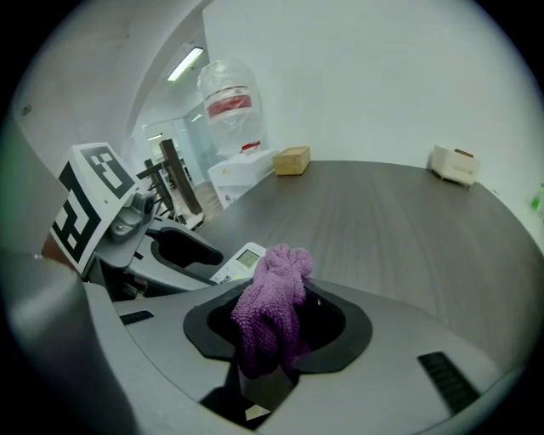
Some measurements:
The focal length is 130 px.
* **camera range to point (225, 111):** 420 mm
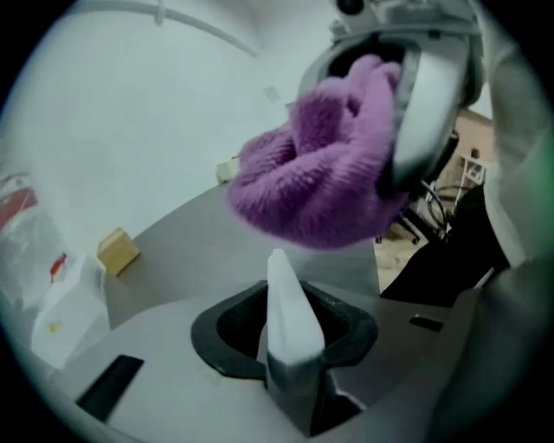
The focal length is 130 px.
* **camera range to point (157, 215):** 489 mm
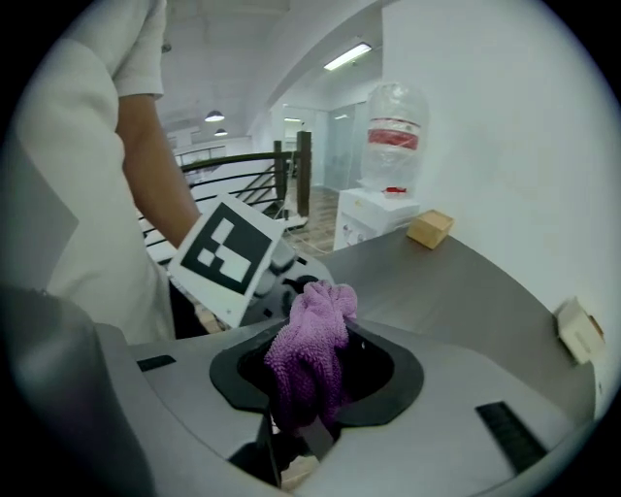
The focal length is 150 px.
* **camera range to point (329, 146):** 3460 mm
